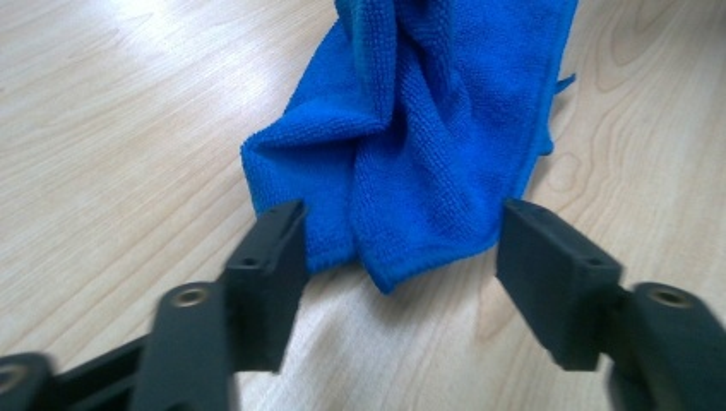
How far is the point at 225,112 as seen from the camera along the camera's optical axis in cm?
19.5

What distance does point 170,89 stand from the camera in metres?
0.207

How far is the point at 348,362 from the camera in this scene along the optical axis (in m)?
0.124

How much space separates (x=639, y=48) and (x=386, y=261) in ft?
0.692

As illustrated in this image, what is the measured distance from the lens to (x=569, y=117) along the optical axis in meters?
0.186

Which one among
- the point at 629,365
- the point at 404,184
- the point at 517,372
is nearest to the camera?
the point at 629,365

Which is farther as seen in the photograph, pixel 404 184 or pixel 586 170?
pixel 586 170

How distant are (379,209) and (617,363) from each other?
0.086m

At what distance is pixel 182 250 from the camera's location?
15.0 cm

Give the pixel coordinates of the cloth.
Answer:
[428,144]

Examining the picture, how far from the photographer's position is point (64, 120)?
0.195 metres

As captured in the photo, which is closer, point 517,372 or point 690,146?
point 517,372

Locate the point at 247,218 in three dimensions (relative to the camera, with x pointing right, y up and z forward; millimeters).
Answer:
(-49, -5, 158)

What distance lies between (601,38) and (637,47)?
2.0 centimetres

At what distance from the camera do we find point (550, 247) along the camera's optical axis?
0.075 meters

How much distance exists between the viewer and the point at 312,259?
0.136 m

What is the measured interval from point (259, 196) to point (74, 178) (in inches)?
4.11

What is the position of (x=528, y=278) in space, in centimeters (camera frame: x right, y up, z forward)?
(3.6, -1.6, 8.2)
